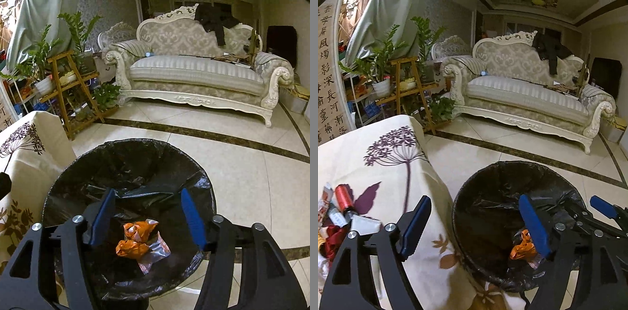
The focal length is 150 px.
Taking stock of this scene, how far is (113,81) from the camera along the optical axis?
2.255 meters

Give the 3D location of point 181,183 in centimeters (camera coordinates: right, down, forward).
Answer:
(4.3, 4.5, 22.8)

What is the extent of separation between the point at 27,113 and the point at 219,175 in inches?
63.82

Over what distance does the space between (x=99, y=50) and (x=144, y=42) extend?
4.564 ft

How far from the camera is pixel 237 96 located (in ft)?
3.582

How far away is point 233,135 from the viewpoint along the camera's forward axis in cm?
108.5

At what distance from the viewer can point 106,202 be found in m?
0.094

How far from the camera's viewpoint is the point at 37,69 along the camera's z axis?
2.524 ft

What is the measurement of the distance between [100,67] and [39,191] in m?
2.287

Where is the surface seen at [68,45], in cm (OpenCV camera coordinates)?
(-89.7, -116.8, 102.6)

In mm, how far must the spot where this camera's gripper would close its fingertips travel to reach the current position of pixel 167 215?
113

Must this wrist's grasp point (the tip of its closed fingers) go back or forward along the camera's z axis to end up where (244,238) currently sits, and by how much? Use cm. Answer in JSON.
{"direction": "back", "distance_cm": 7.0}

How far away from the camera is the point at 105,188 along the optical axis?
0.276 meters

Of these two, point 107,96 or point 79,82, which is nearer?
point 79,82

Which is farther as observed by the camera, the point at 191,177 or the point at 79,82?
the point at 79,82

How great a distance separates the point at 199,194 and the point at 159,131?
101.8cm

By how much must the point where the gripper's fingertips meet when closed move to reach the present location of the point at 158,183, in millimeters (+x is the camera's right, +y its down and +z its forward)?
(11, 16, 135)

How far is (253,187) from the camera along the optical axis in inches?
29.34

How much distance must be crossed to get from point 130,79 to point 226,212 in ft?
4.599

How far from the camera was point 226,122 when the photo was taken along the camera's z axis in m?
1.202

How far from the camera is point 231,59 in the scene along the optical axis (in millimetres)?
1021

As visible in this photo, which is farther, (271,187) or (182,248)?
(271,187)

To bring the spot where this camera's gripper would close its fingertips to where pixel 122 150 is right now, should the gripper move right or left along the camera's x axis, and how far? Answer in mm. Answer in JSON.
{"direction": "left", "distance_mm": 60}

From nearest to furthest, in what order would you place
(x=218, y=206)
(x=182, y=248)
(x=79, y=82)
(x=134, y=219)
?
(x=182, y=248) < (x=134, y=219) < (x=218, y=206) < (x=79, y=82)

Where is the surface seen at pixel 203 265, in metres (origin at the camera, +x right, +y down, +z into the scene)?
(0.228, 0.498, 0.499)

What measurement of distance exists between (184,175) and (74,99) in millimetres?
1309

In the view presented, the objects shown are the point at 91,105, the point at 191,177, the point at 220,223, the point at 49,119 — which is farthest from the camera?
the point at 91,105
